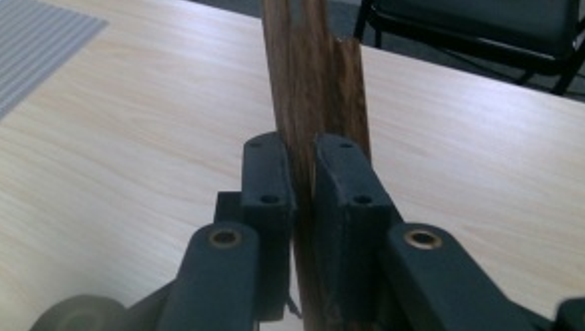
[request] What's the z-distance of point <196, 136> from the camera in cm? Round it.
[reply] 36cm or so.
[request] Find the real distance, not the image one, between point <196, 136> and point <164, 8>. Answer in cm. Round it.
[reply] I get 20cm.
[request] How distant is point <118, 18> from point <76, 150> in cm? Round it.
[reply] I get 19cm.
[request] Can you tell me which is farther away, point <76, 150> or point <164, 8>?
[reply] Point <164, 8>.
